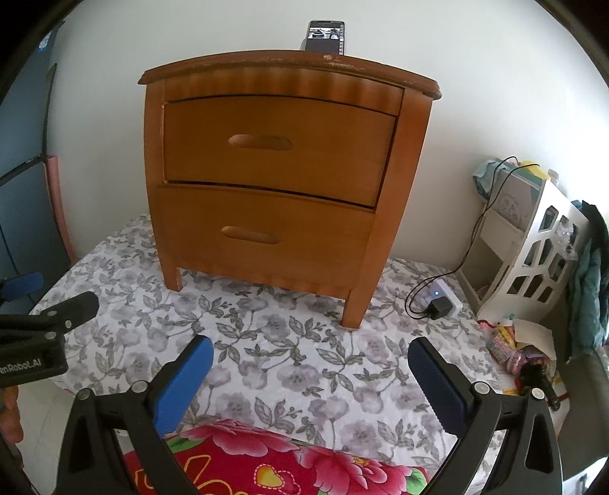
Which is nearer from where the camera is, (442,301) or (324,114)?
(324,114)

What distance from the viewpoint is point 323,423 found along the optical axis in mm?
320

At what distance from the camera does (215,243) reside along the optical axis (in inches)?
15.82

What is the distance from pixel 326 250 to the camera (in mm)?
387

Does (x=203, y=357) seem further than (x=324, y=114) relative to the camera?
No

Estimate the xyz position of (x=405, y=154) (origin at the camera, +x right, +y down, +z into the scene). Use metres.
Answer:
(0.139, -0.161, 0.289)

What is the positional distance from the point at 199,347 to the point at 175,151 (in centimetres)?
37.1

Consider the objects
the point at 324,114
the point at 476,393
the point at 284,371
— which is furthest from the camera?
the point at 284,371

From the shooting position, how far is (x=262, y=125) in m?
0.29

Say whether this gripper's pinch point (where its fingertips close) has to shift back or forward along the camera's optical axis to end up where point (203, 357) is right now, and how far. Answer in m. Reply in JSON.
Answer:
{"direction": "back", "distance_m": 0.030}

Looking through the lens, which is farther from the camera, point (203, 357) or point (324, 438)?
point (324, 438)

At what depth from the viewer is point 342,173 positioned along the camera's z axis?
32.5 centimetres

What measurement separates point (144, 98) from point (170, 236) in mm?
654

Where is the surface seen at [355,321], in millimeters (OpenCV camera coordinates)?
(101, 115, 483)

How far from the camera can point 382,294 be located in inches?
23.53

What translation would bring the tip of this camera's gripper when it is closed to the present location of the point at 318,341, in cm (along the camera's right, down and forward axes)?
(2.0, 11.3, 32.8)

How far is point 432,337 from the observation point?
1.611 ft

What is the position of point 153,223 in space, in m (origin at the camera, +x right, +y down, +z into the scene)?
(-0.317, -0.089, 0.404)

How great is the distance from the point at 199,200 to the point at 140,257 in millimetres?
398

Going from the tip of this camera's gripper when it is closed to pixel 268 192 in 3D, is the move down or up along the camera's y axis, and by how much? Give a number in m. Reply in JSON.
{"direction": "up", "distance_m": 0.151}

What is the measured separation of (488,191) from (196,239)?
0.78 m

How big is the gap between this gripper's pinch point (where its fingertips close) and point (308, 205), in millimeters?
250

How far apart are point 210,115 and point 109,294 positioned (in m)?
0.50

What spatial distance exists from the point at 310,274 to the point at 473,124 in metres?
0.70

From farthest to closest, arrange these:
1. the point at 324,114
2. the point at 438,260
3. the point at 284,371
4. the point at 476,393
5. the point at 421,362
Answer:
the point at 438,260 → the point at 284,371 → the point at 324,114 → the point at 421,362 → the point at 476,393

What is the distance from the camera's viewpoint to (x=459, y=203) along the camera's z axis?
646mm

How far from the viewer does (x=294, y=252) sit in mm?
396
